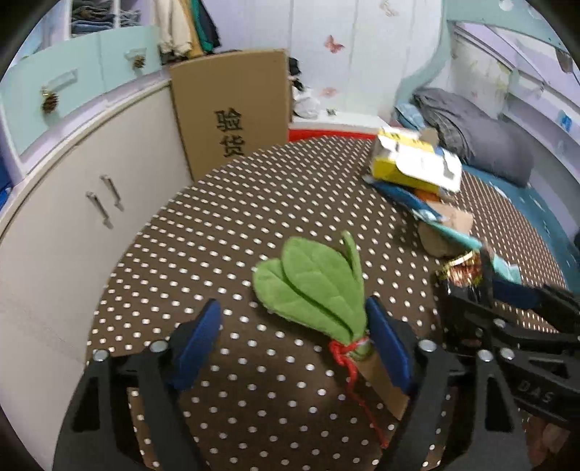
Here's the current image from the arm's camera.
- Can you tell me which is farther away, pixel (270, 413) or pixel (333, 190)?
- pixel (333, 190)
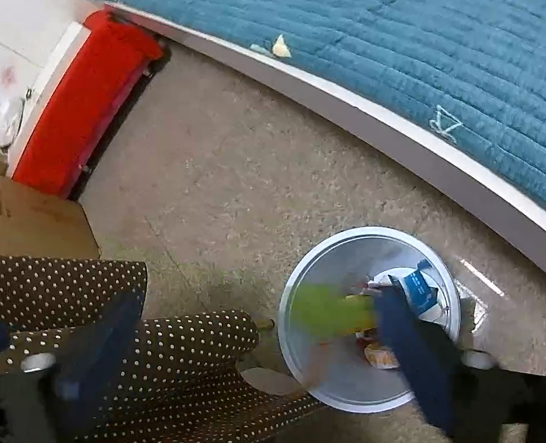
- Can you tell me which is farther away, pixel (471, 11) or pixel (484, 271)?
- pixel (484, 271)
